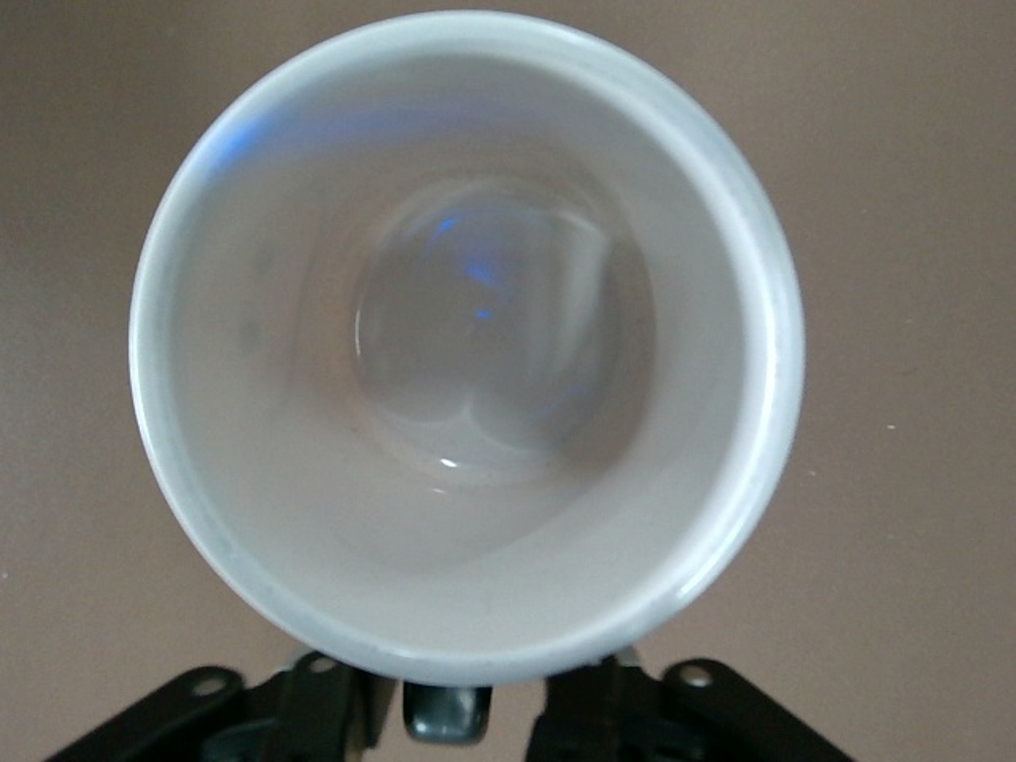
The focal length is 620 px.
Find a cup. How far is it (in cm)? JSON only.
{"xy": [467, 337], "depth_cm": 16.8}
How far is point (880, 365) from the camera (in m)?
0.171
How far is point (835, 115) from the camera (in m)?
0.161
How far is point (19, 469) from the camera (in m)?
0.172
